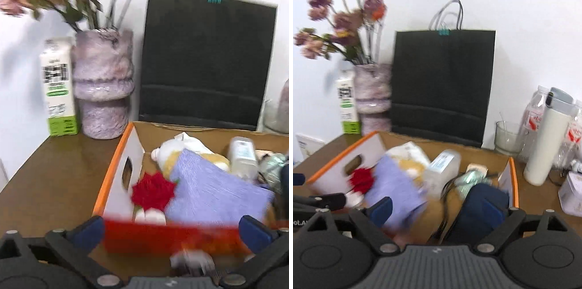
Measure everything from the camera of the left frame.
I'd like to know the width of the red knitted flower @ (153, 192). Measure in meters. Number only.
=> 0.049
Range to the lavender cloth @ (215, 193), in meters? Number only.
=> 0.269
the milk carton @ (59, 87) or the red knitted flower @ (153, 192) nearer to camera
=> red knitted flower
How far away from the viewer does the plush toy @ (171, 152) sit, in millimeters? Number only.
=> 328
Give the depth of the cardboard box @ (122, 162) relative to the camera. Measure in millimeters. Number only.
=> 287
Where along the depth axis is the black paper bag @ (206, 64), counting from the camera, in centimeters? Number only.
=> 37.4
